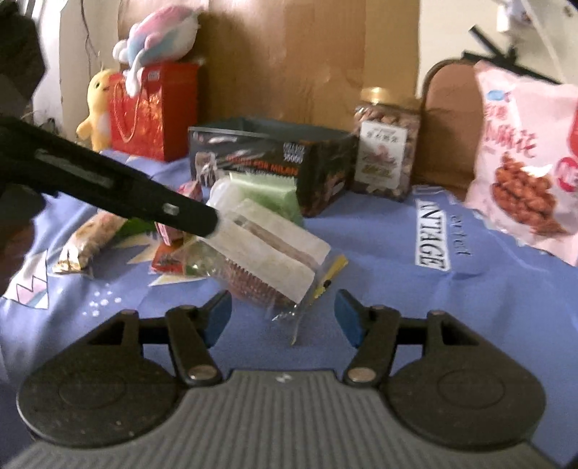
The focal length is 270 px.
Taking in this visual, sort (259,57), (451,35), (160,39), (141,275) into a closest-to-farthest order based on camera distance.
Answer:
1. (141,275)
2. (451,35)
3. (160,39)
4. (259,57)

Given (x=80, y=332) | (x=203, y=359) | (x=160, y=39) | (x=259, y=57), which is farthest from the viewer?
(x=259, y=57)

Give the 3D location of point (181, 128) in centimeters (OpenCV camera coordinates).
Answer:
(-19.9, -20.6, 48.4)

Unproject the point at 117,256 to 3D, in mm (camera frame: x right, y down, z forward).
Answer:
(-154, 24, 219)

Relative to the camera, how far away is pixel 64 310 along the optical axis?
15.5 centimetres

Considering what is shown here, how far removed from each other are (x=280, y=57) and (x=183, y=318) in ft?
1.566

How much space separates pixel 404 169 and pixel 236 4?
1.451 ft

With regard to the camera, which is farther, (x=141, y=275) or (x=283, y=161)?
(x=283, y=161)

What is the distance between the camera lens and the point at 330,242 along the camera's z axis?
25.1 centimetres

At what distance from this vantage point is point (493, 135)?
27.0 cm

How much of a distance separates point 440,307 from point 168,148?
501 millimetres

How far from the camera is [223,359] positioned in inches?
5.59

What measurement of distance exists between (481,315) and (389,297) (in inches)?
2.99

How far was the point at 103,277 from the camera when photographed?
194 millimetres

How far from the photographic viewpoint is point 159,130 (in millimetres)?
445

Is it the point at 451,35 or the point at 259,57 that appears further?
the point at 259,57

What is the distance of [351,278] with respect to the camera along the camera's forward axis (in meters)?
0.202

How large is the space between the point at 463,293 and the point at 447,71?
344 millimetres

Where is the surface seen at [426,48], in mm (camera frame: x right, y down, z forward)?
(231, -292, 310)

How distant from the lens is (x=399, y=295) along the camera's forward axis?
18.3 centimetres

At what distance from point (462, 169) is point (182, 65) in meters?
0.532

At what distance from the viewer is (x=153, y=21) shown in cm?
34.0

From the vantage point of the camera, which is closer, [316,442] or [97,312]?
[316,442]
